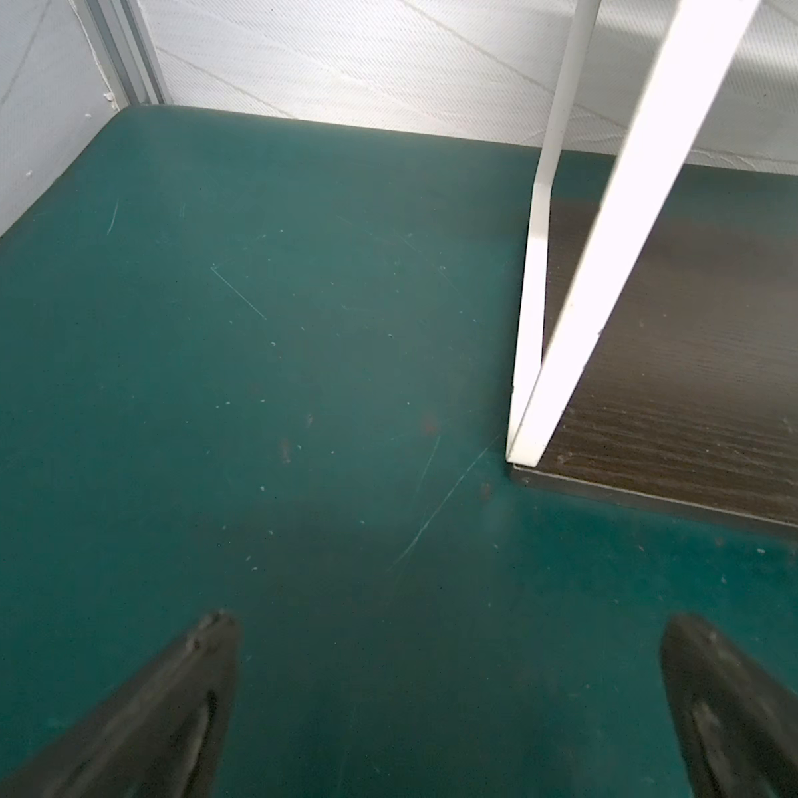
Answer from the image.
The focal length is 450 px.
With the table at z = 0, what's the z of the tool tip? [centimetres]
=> 6.3
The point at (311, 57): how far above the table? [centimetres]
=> 3.2
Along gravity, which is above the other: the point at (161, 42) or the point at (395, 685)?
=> point at (161, 42)
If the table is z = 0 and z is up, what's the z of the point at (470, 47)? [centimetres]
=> 4.9
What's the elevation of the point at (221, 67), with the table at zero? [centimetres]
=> 2.0
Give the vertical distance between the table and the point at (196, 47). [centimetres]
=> 3.2
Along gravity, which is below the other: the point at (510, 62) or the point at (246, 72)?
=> point at (246, 72)
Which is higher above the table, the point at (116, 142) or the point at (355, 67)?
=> point at (355, 67)
